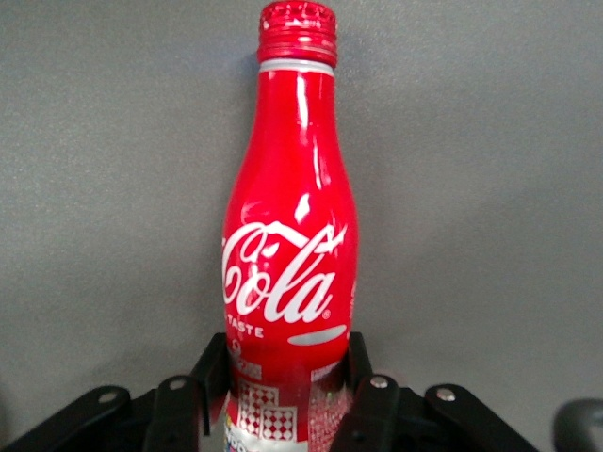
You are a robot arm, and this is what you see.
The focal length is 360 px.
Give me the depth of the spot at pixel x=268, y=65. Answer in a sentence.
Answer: Looking through the camera, the spot at pixel x=268, y=65 is about 12.0 cm away.
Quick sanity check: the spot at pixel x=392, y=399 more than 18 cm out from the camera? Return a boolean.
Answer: False
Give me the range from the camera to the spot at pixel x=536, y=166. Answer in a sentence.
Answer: By my estimate, the spot at pixel x=536, y=166 is 17.0 cm from the camera.
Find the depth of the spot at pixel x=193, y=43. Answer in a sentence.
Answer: From the viewpoint of this photo, the spot at pixel x=193, y=43 is 14.4 cm away.
